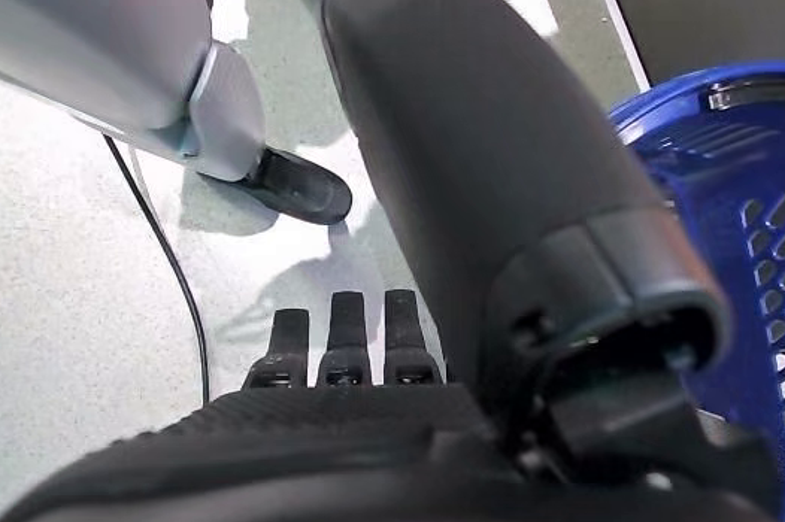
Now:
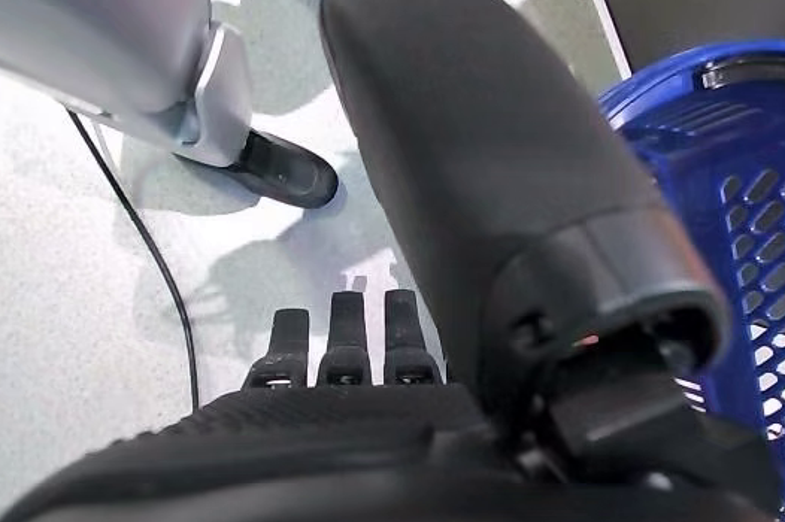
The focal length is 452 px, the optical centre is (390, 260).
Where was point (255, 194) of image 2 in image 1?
[273, 211]
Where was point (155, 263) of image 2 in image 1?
[174, 274]
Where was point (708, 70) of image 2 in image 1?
[714, 92]
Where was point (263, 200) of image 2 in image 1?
[281, 217]
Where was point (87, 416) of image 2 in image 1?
[103, 423]
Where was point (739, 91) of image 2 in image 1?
[753, 113]
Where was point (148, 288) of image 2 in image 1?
[166, 299]
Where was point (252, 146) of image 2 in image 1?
[269, 165]
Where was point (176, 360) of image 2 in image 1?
[190, 370]
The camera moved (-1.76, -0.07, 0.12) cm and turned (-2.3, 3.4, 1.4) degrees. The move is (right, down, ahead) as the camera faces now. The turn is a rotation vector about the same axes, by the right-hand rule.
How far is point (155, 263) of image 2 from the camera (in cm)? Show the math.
Same point in image 1: (174, 274)
Lens distortion: small
Corrected for the turn = (174, 274) rotated by (2.3, -3.4, -1.4) degrees = (140, 262)
Disparity in x = 140 - 155 = -15 px
Pixels from centre = 140 - 390 = -250 px
Depth = (focal length × move right - pixels from centre × move ahead) / disparity = (452 × (-1.76) - (-250) × 0.12) / (-15) = (-795.52 - (-30)) / (-15) = -765.52 / (-15) = 51.0 cm
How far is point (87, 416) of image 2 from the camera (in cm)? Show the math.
Same point in image 1: (103, 423)
Lens distortion: small
Corrected for the turn = (103, 423) rotated by (2.3, -3.4, -1.4) degrees = (72, 416)
Disparity in x = 72 - 87 = -15 px
Pixels from centre = 72 - 390 = -318 px
Depth = (focal length × move right - pixels from centre × move ahead) / disparity = (452 × (-1.76) - (-318) × 0.12) / (-15) = (-795.52 - (-38.16)) / (-15) = -757.36 / (-15) = 50.5 cm
